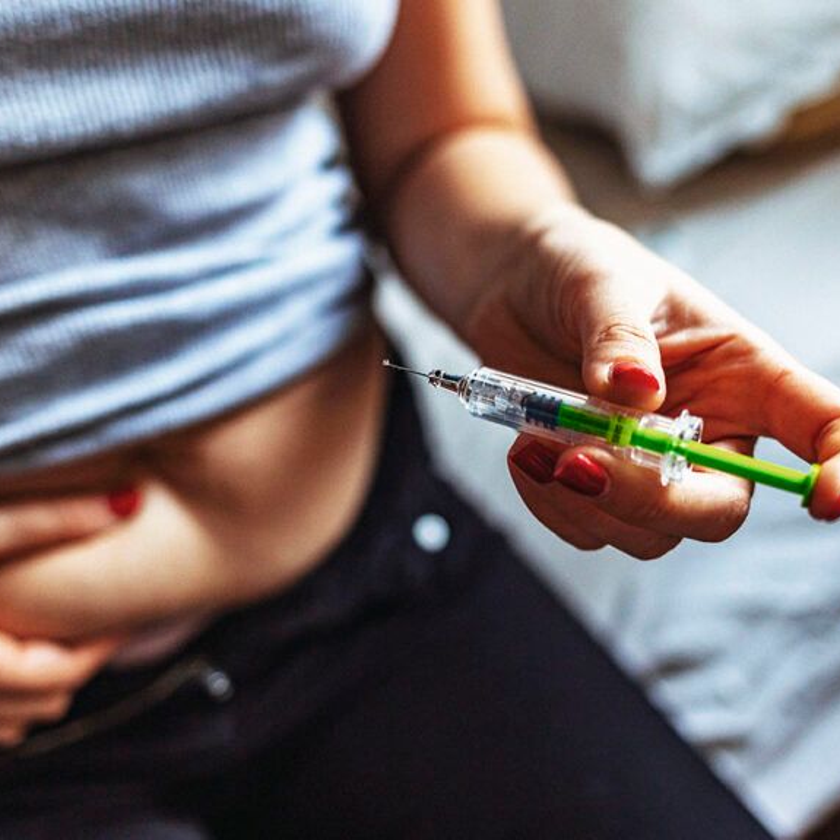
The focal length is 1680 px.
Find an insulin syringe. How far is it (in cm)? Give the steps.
Position in the image: (609, 430)
Edges: (384, 364), (812, 487)
Size in pixels = √((812 − 384)² + (487 − 364)²) = 445 px
Real size ≈ 12.0 cm
Distance = focal length × real size / size in pixels = 1680 × 12.0 / 445 = 45.3 cm
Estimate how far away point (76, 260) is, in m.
0.584
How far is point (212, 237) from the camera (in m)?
0.608
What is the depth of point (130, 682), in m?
0.618
